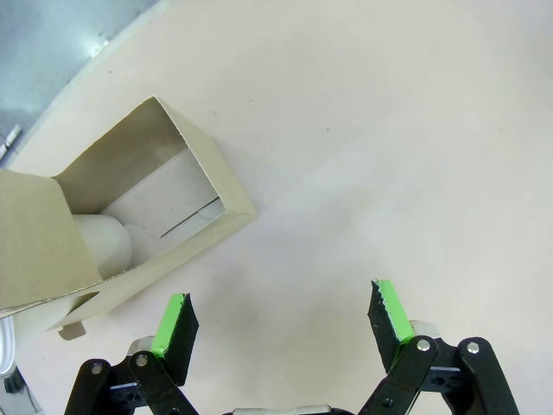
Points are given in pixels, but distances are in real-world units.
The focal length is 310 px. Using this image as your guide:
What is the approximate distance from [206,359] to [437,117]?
28.2cm

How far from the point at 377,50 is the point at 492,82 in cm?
11.6

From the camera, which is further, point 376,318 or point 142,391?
point 376,318

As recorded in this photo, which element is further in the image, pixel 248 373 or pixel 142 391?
pixel 248 373

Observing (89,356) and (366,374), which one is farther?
(89,356)

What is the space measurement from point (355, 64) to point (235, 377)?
0.29 m

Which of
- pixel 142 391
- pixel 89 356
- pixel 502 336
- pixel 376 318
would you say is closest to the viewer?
pixel 142 391

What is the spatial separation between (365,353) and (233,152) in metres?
0.19

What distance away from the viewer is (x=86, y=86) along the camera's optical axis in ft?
0.94

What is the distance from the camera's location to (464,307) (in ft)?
0.71

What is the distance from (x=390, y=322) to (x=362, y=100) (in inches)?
7.55

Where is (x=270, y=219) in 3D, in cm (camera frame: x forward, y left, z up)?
(24.5, 0.5, -0.6)

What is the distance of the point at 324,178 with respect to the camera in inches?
9.48

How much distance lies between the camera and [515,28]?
22.2 centimetres

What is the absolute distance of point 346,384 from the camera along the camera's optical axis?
0.22 metres

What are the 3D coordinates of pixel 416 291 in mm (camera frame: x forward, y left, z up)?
(223, -110, -62)

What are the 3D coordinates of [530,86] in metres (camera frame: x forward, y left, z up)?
(0.217, -0.251, 0.123)

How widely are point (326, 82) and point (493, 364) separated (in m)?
0.23

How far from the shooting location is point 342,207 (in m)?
0.24

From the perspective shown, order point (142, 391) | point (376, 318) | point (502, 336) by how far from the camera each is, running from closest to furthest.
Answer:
point (142, 391) → point (376, 318) → point (502, 336)

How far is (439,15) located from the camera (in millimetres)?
236

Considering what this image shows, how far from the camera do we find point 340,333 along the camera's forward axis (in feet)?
0.75

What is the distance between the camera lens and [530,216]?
0.692 ft
